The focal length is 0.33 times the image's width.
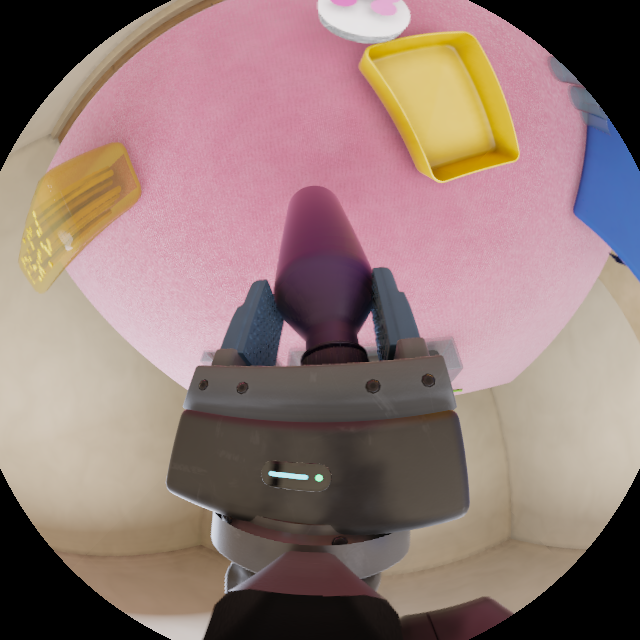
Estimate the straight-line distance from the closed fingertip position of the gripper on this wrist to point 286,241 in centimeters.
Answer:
5.0

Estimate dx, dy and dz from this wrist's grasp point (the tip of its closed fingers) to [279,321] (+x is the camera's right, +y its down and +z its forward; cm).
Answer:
(-2.9, 1.5, 0.7)

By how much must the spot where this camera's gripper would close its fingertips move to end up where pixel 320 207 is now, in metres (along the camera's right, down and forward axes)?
(-0.001, -0.081, 0.032)

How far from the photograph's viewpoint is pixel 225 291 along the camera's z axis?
500 mm

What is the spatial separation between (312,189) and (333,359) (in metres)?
0.21

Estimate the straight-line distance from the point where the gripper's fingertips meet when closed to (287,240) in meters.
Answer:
0.05

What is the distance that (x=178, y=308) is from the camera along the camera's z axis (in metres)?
0.56

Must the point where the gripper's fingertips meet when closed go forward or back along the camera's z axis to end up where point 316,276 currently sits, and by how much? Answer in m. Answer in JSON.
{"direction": "back", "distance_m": 0.022}

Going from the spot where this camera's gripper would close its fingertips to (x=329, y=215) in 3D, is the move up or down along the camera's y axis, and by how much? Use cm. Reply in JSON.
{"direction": "up", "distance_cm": 6.7}

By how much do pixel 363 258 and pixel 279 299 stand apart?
0.183ft

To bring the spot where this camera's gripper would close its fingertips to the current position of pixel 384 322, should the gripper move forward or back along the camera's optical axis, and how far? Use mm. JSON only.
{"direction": "back", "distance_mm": 43}

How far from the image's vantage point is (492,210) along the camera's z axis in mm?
289

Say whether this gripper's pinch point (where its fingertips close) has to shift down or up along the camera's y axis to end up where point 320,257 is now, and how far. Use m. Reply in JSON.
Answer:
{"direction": "up", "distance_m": 0.019}

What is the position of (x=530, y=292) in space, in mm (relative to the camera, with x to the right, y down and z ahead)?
(662, -87, 430)

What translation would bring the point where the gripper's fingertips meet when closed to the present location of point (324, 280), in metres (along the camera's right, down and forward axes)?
(0.000, -0.006, -0.023)

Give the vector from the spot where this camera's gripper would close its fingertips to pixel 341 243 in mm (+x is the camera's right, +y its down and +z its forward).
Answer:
(11, -31, -10)

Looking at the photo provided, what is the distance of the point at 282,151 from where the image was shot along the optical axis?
0.26 m

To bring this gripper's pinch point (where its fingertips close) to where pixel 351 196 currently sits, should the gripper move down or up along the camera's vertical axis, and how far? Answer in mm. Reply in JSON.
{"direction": "up", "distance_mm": 197}

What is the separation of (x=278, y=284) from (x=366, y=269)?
0.170 feet

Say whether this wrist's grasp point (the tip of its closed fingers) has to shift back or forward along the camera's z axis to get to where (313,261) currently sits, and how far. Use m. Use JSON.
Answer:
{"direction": "back", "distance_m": 0.021}
